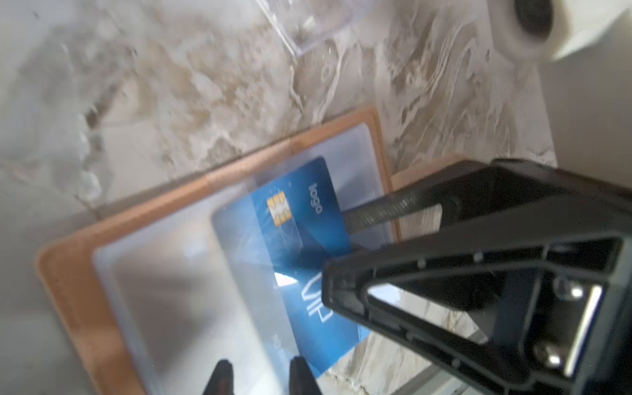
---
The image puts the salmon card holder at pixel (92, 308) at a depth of 0.092m.
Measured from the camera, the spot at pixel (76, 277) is 0.089m away.
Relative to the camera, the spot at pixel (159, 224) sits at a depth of 0.106m.
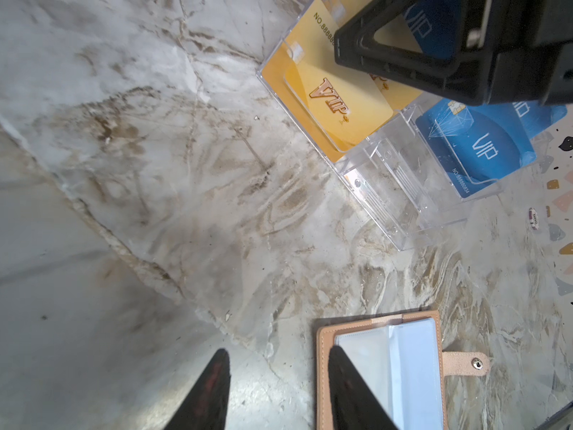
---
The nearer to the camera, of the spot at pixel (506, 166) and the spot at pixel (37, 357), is the spot at pixel (37, 357).
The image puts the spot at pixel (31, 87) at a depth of 0.111m.
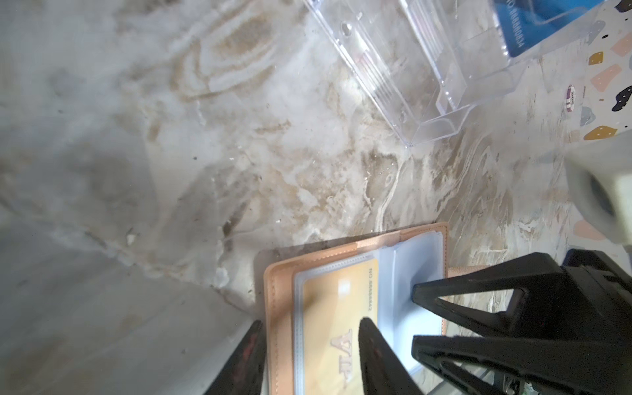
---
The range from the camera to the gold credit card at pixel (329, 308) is 0.121m.
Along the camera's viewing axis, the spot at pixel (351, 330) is 0.131m out.
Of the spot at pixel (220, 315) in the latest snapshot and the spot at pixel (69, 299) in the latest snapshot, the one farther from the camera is the spot at pixel (220, 315) in the latest snapshot.
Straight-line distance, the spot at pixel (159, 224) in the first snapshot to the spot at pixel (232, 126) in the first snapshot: 0.046m.
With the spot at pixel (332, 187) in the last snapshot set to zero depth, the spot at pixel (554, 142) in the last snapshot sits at 0.227m.
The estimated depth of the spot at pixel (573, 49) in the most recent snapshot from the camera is 0.366m.
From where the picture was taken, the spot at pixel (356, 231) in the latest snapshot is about 0.138m away.
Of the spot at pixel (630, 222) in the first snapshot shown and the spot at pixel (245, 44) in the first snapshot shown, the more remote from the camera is the spot at pixel (245, 44) in the first snapshot shown.
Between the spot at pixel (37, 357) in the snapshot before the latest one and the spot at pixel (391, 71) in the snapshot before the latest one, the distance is 0.213m.
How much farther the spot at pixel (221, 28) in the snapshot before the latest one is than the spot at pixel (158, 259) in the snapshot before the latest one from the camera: 0.044m.
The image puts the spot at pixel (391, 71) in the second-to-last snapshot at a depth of 0.139m.
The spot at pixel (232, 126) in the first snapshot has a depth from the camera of 0.125m.
